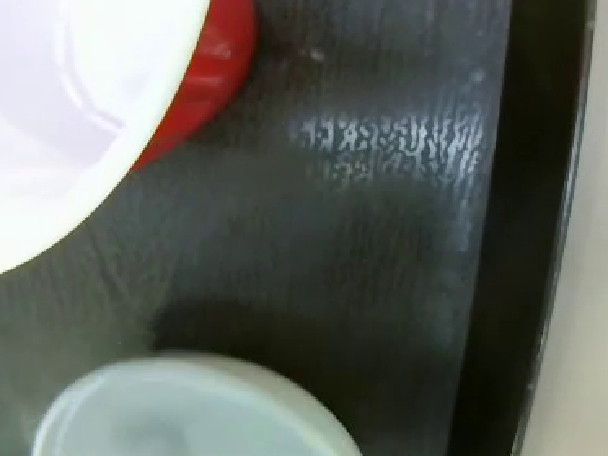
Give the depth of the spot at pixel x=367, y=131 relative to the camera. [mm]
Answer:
169 millimetres
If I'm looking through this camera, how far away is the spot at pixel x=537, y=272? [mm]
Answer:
174 millimetres
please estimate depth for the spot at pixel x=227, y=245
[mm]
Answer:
178 millimetres
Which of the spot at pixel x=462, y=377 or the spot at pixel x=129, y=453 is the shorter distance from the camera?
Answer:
the spot at pixel x=129, y=453
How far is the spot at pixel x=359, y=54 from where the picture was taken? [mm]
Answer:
164 millimetres
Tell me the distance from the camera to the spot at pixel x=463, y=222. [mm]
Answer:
174 millimetres
